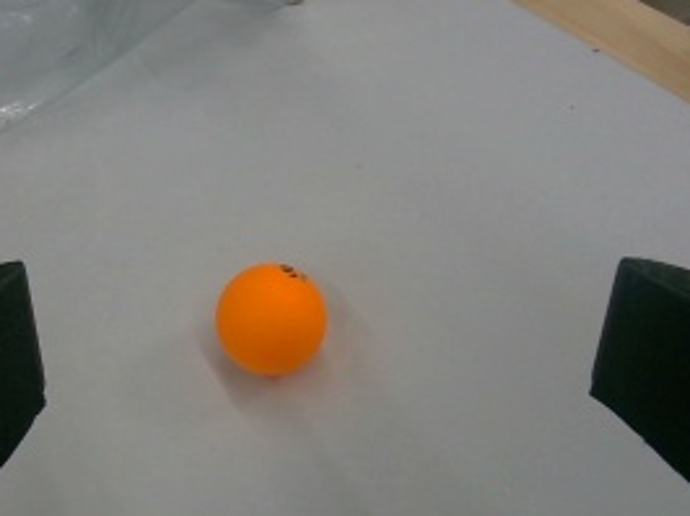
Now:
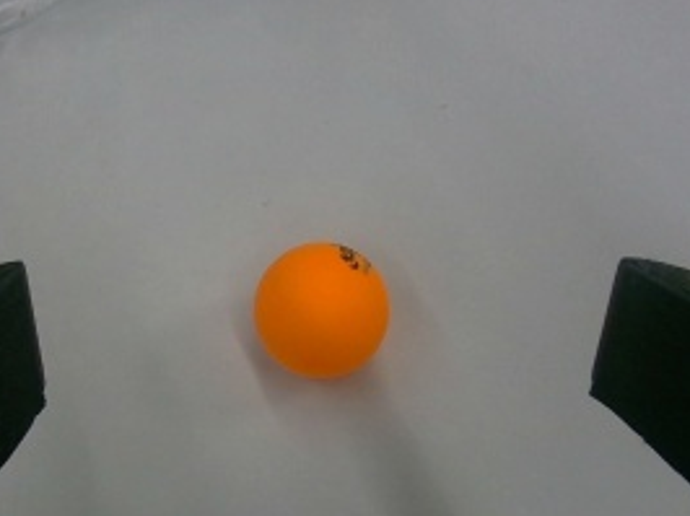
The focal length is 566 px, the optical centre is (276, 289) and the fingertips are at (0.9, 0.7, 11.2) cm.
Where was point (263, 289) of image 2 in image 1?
[221, 304]
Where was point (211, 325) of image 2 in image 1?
[181, 348]
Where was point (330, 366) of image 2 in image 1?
[283, 362]
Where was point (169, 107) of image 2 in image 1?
[134, 183]
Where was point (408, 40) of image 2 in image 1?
[327, 120]
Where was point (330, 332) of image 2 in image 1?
[279, 328]
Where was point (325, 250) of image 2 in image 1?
[269, 266]
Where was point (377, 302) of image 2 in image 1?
[316, 303]
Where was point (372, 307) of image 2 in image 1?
[312, 307]
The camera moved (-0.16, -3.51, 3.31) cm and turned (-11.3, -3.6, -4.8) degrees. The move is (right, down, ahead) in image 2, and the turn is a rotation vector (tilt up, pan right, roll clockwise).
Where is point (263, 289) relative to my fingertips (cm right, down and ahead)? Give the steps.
In image 1: (221, 304)
Lens distortion: small
With the camera's turn undone = (221, 304) rotated by (11.3, 3.6, 4.8) degrees = (260, 188)
Shift in y = 188 - 289 = -101 px
Pixels from centre = 188 - 289 = -101 px
Depth = (focal length × move down - pixels from centre × move ahead) / shift = (566 × (-3.51) - (-101) × 3.31) / (-101) = (-1986.66 - (-334.31)) / (-101) = -1652.35 / (-101) = 16.4 cm
Right of the camera = (x - centre x) × depth / focal length = (263 - 276) × 16.4 / 566 = -0.4 cm
Down from the camera = (y - centre y) × depth / focal length = (289 - 289) × 16.4 / 566 = 0.0 cm
Offset = (right, down, depth) - fingertips = (-0.4, 0.0, 16.4) - (0.9, 0.7, 11.2) = (-1.3, -0.7, 5.2) cm
Between the fingers? no
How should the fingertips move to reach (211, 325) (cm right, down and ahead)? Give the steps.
In image 1: (181, 348)
Lens distortion: small
With the camera's turn undone = (181, 348) rotated by (11.3, 3.6, 4.8) degrees = (217, 229)
Shift in y = 229 - 325 = -96 px
Pixels from centre = 229 - 289 = -60 px
Depth = (focal length × move down - pixels from centre × move ahead) / shift = (566 × (-3.51) - (-60) × 3.31) / (-96) = (-1986.66 - (-198.6)) / (-96) = -1788.06 / (-96) = 18.6 cm
Right of the camera = (x - centre x) × depth / focal length = (211 - 276) × 18.6 / 566 = -2.1 cm
Down from the camera = (y - centre y) × depth / focal length = (325 - 289) × 18.6 / 566 = 1.2 cm
Offset = (right, down, depth) - fingertips = (-2.1, 1.2, 18.6) - (0.9, 0.7, 11.2) = (-3.0, 0.5, 7.4) cm
Between the fingers? no
